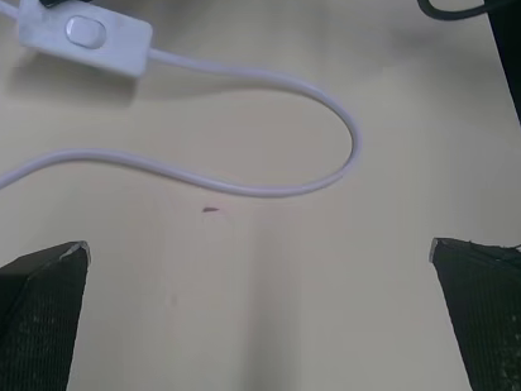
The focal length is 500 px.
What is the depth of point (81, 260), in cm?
10.0
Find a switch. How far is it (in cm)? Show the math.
Position in the image: (85, 29)
Edges: (65, 26), (105, 39)
Size in pixels = √((105 - 65)² + (39 - 26)²) = 42 px
True size ≈ 1.8 cm
Distance from the camera = focal length · true size / size in pixels = 500 · 1.8 / 42 = 21.4 cm
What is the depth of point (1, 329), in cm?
6.6
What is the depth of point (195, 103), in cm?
24.7
